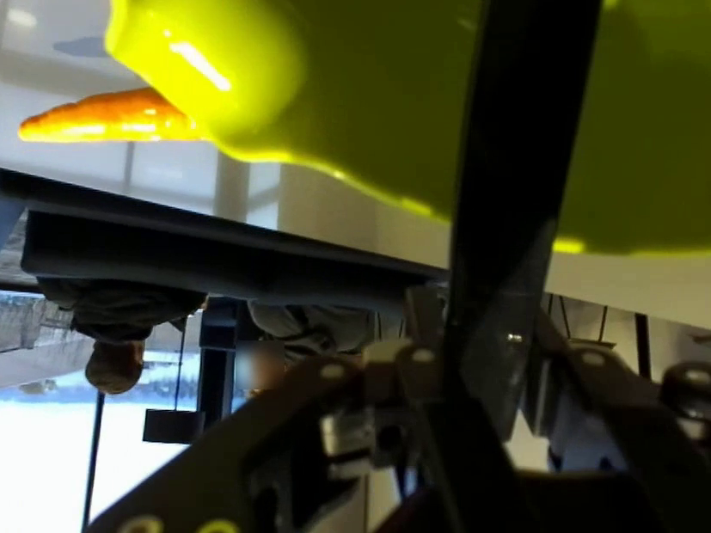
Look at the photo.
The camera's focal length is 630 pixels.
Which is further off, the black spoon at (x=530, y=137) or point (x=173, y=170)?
point (x=173, y=170)
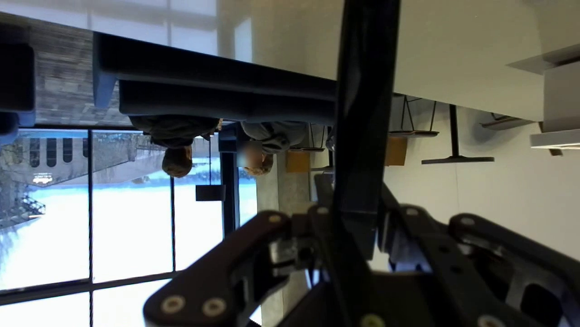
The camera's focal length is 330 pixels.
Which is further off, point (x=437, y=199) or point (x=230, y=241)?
point (x=437, y=199)
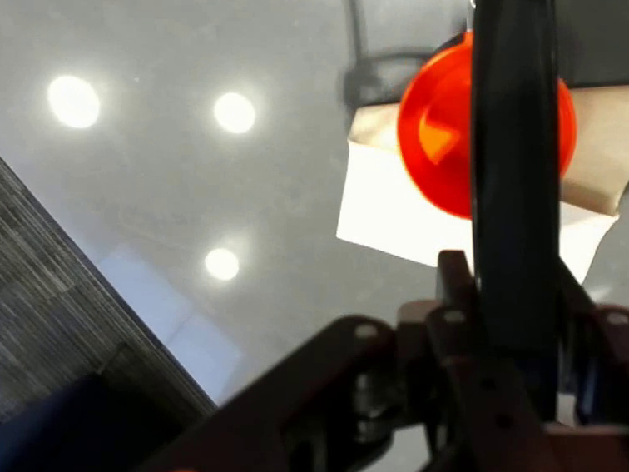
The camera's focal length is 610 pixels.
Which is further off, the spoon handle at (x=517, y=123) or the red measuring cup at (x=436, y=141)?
red measuring cup
